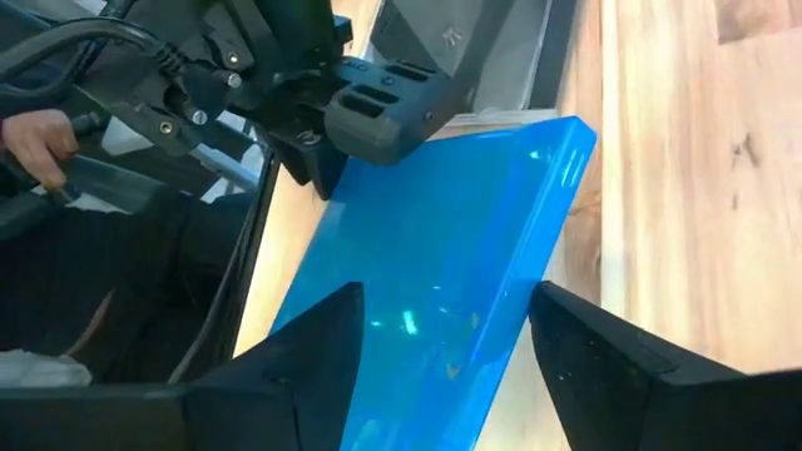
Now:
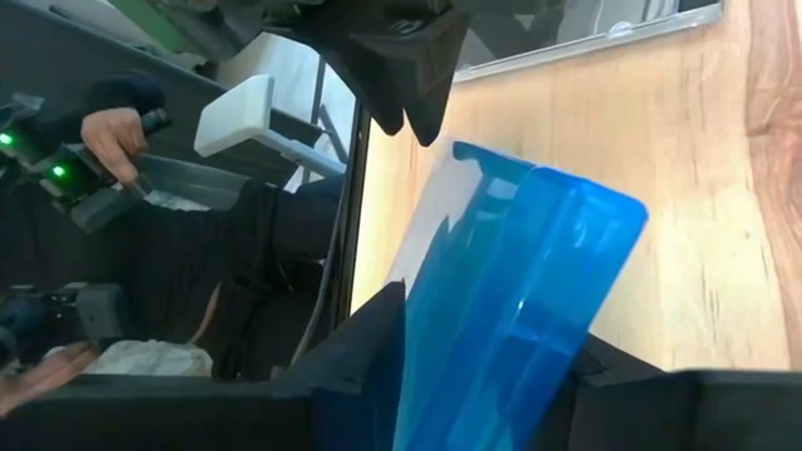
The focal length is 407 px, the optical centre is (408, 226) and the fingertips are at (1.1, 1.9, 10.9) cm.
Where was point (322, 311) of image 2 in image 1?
[213, 331]
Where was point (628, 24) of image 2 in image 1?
[496, 109]
